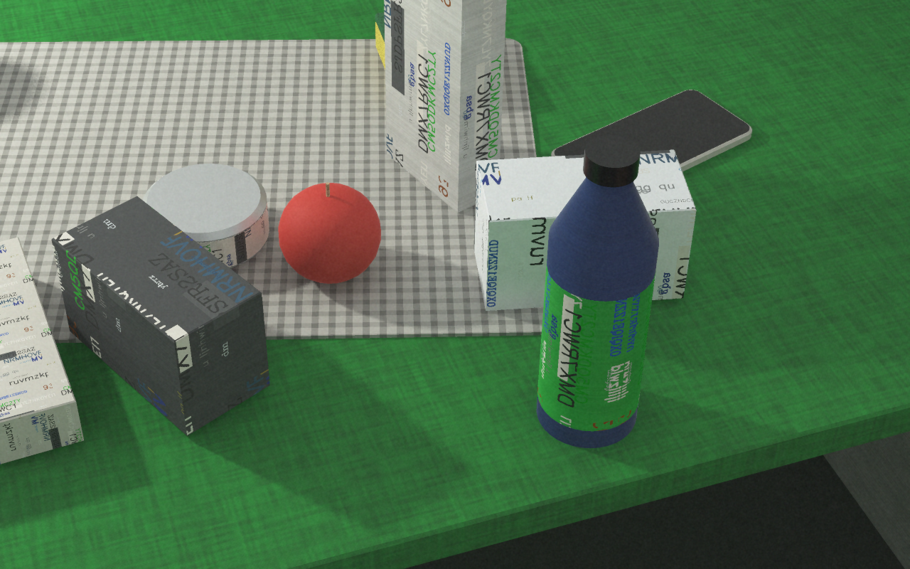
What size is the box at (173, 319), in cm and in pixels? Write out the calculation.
Real size ~ 15.3 cm
Edge pixels: (71, 228), (256, 393)
Size in pixels = sqrt((256 - 71)**2 + (393 - 228)**2) = 248 px
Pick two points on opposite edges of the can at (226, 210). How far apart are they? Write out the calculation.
Real size ~ 8.3 cm
Edge pixels: (175, 170), (266, 241)
Size in pixels = sqrt((266 - 175)**2 + (241 - 170)**2) = 115 px
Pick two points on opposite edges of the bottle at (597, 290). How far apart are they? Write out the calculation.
Real size ~ 6.1 cm
Edge pixels: (544, 287), (652, 295)
Size in pixels = sqrt((652 - 544)**2 + (295 - 287)**2) = 108 px
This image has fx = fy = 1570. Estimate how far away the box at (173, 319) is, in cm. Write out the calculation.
Depth = focal length * real size / size in pixels = 1570 * 15.3 / 248 = 96.9 cm
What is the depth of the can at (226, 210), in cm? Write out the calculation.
Depth = focal length * real size / size in pixels = 1570 * 8.3 / 115 = 113.3 cm
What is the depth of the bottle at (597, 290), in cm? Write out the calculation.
Depth = focal length * real size / size in pixels = 1570 * 6.1 / 108 = 88.7 cm
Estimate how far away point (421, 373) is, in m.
0.997
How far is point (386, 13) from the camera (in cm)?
108.5
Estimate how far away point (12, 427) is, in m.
0.915
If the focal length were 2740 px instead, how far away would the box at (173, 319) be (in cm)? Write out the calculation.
Depth = focal length * real size / size in pixels = 2740 * 15.3 / 248 = 169.0 cm
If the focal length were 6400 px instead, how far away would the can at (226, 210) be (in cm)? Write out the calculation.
Depth = focal length * real size / size in pixels = 6400 * 8.3 / 115 = 461.9 cm
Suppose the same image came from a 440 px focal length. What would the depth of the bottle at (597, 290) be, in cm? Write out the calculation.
Depth = focal length * real size / size in pixels = 440 * 6.1 / 108 = 24.9 cm
